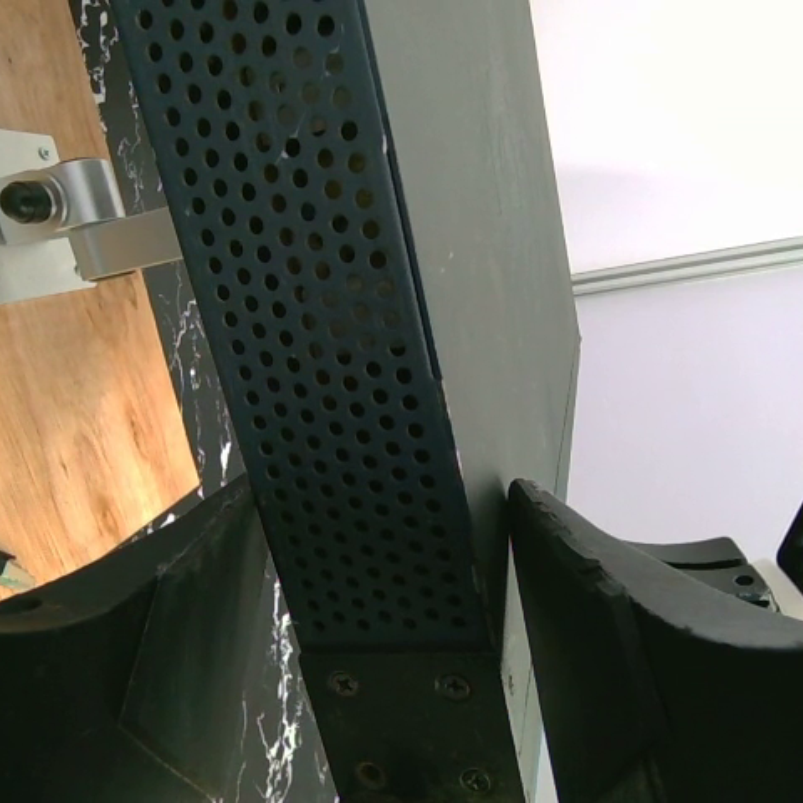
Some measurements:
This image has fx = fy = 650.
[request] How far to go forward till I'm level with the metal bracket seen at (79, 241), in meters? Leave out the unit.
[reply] 0.231
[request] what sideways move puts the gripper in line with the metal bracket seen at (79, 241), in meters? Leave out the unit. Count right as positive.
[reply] -0.183
